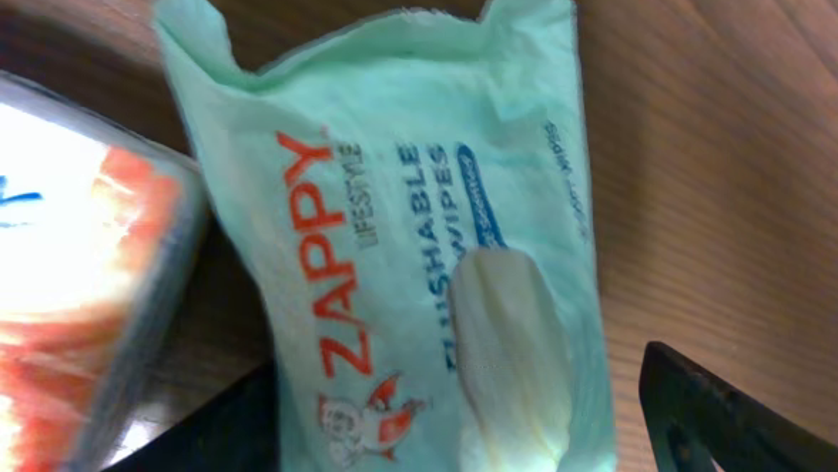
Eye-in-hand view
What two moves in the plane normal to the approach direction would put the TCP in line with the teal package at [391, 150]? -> 0.8 cm left, 5.4 cm up
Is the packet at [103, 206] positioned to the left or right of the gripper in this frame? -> left
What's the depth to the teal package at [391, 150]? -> 6.2 cm
